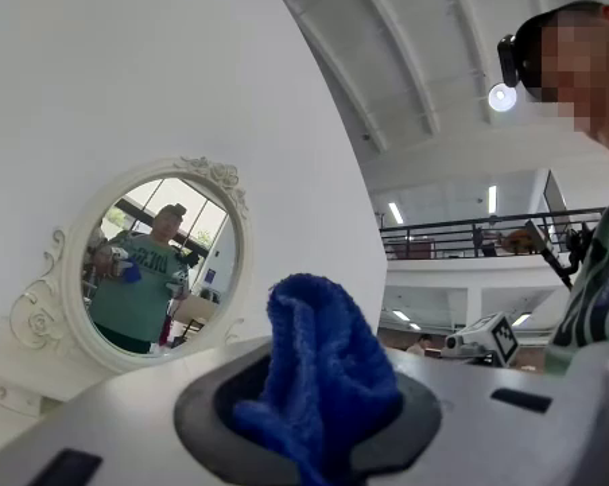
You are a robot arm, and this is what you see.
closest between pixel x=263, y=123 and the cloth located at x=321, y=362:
cloth located at x=321, y=362
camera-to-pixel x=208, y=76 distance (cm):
59.9
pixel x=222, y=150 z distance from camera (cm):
65.9
